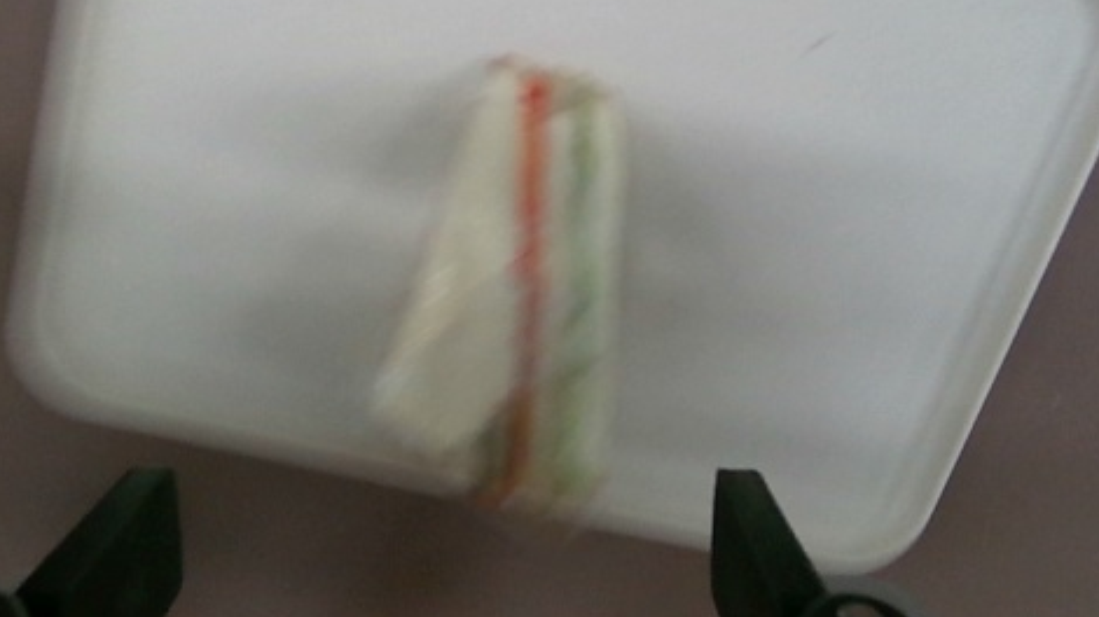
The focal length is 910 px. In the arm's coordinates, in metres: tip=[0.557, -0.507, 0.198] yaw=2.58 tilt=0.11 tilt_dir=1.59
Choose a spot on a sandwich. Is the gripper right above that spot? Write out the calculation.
Sandwich: at (515, 297)
Going straight down, the gripper lands at: (456, 224)
Offset right in the image ≈ 0.019 m
Offset up in the image ≈ -0.023 m
Image right, in the arm's axes = (cos(yaw), sin(yaw)) = (cos(2.58), sin(2.58)) = (-0.846, 0.533)
Image up, in the arm's axes = (-sin(yaw), cos(yaw)) = (-0.533, -0.846)
Move = offset right * image right + offset up * image up = 0.019 * (-0.846, 0.533) + (-0.023) * (-0.533, -0.846) = (-0.004, 0.030) m
New position = tip + move = (0.557, -0.507) + (-0.004, 0.030) = (0.553, -0.477) m
Length of the move = sqrt((-0.004)^2 + 0.030^2) = 0.030 m
Lined up (within 0.02 m)? 0.030 >= 0.02, so no
